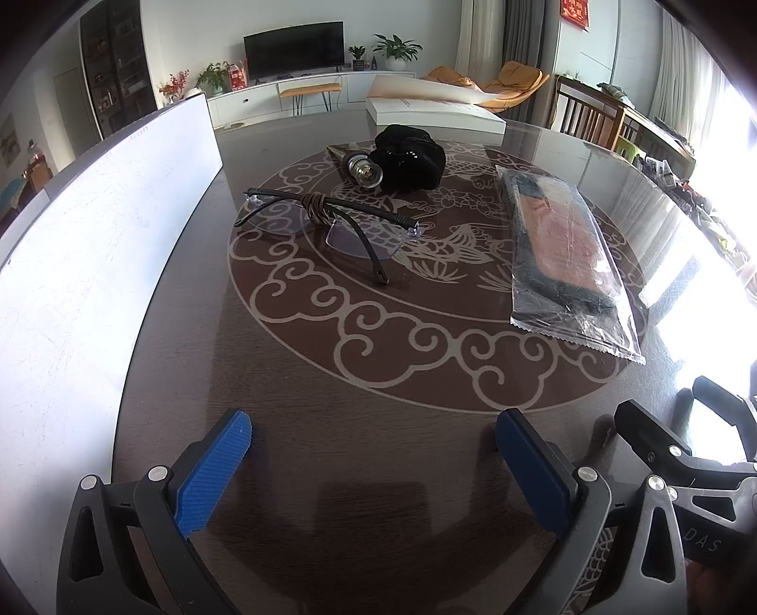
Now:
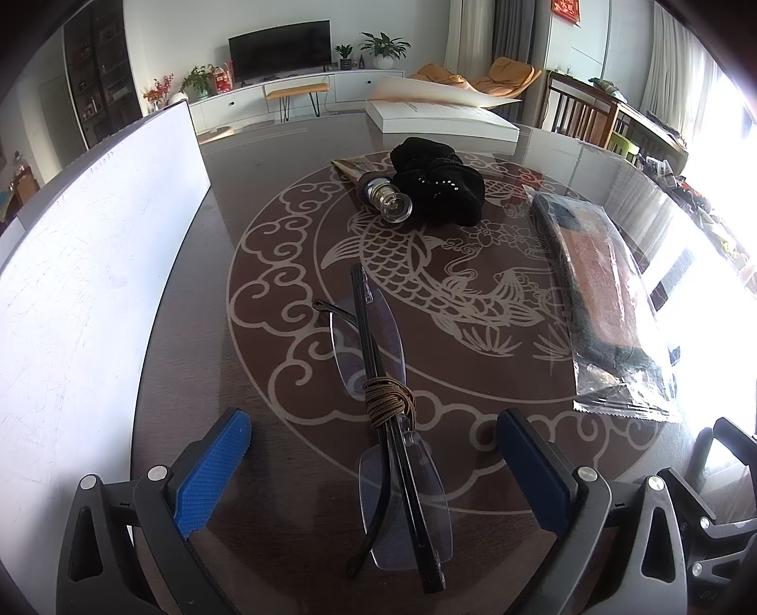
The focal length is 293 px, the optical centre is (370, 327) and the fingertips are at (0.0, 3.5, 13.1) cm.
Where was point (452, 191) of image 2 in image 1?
[412, 159]
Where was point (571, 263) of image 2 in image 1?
[523, 217]
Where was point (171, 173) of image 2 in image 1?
[185, 156]
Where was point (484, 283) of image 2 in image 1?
[440, 231]
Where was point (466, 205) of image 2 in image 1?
[427, 171]
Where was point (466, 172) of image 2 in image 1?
[428, 146]
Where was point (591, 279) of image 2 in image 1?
[541, 230]
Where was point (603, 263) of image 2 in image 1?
[558, 221]
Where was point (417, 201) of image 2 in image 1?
[386, 170]
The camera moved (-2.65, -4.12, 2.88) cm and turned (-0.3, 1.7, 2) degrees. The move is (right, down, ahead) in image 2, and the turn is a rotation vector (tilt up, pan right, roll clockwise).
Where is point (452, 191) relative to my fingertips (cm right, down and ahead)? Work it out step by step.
Same point in image 1: (412, 159)
Lens distortion: large, but it mostly cancels out here
Corrected for the turn = (412, 159) rotated by (0.3, -1.7, -2) degrees = (397, 156)
Shift in x = 397 - 452 = -55 px
Pixels from centre = 397 - 370 = 27 px
Depth = (focal length * move right - pixels from centre * move ahead) / shift = (293 * (-2.65) - 27 * 2.88) / (-55) = (-776.45 - 77.76) / (-55) = -854.21 / (-55) = 15.5 cm
Right of the camera ~ 4.8 cm
Down from the camera ~ -8.0 cm
From the fingertips = (right, down, depth) - fingertips = (4.8, -8.0, 15.5) - (0.0, 3.5, 13.1) = (4.8, -11.5, 2.4) cm
Between the fingers? no
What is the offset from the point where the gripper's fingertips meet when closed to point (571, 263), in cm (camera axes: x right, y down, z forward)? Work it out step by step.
Same point in image 1: (523, 217)
Lens distortion: too large to triangulate
Depth ~ 15.2 cm
Right of the camera ~ 12.9 cm
Down from the camera ~ -4.1 cm
From the fingertips = (right, down, depth) - fingertips = (12.9, -4.1, 15.2) - (0.0, 3.5, 13.1) = (12.9, -7.6, 2.1) cm
Between the fingers? no
